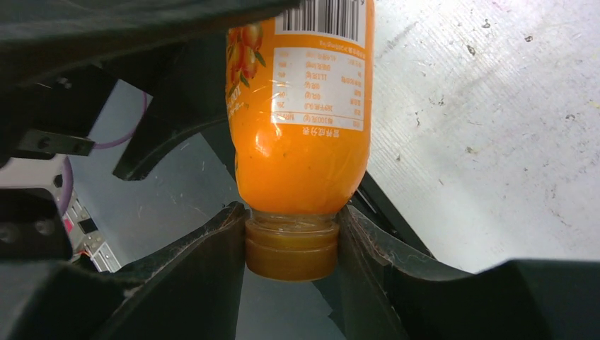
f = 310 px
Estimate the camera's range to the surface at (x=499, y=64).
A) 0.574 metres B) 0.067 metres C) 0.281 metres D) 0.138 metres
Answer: C
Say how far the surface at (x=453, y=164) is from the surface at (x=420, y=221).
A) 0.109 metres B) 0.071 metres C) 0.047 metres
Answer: B
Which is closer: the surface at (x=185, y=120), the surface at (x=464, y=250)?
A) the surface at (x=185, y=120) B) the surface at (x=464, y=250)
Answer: A
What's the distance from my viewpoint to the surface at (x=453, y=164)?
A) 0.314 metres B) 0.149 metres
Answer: A
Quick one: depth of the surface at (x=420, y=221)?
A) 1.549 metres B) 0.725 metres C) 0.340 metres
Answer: C
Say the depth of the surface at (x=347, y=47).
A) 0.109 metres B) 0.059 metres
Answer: A
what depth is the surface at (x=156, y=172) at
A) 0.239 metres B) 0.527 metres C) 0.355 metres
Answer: B
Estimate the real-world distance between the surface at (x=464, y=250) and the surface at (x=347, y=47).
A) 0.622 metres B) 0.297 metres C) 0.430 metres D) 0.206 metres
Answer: B
